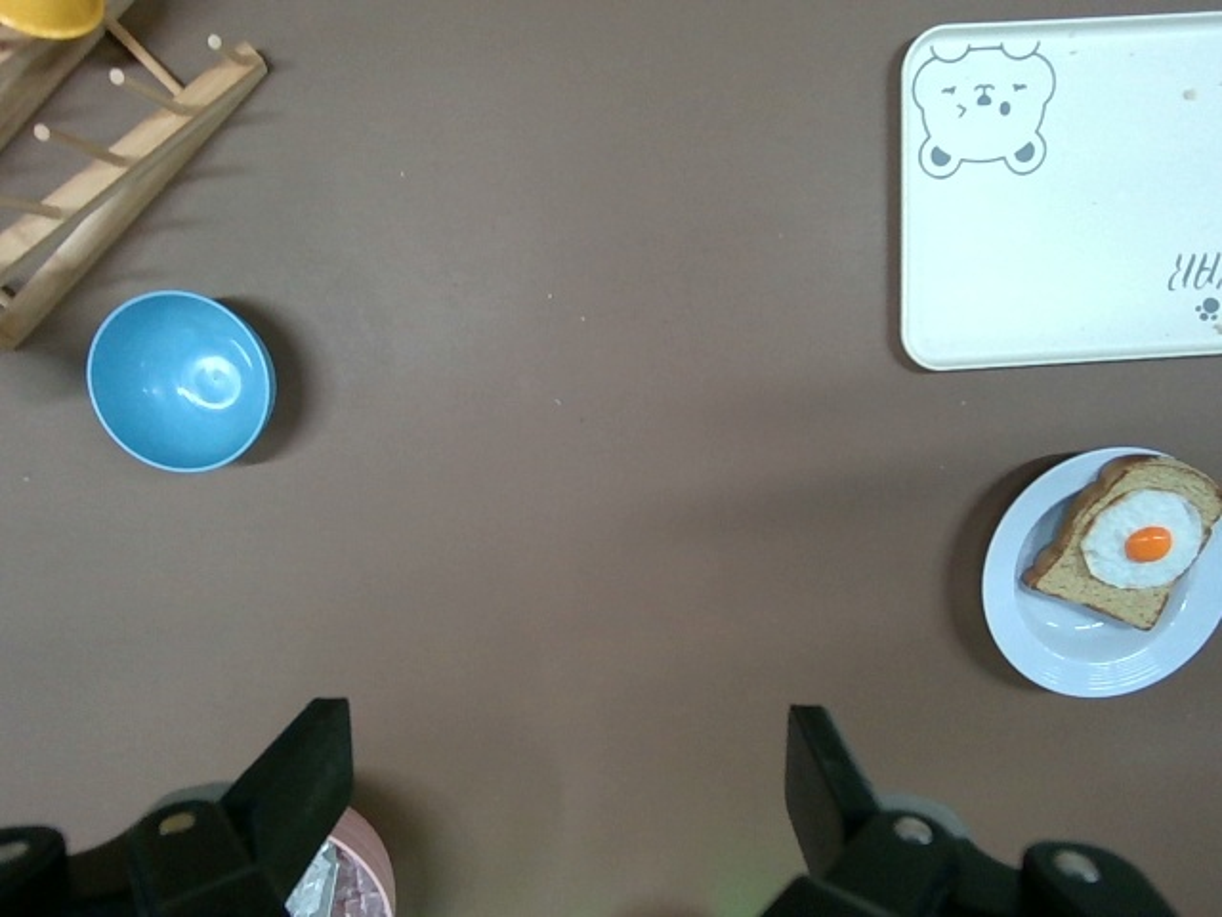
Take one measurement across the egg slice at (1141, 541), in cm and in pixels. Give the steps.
Real span: about 8.1 cm
Endpoints: (1141, 490), (1141, 587)
Span in pixels = 587 - 490 = 97 px
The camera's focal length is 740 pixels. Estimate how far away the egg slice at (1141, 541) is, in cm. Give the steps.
Depth = focal length * real span / span in pixels = 740 * 8.1 / 97 = 61.8 cm
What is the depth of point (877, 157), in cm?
59.4
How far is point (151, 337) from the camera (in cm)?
56.3
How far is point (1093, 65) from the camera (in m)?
0.586
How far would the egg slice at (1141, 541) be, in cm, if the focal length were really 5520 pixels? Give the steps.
Depth = focal length * real span / span in pixels = 5520 * 8.1 / 97 = 460.9 cm
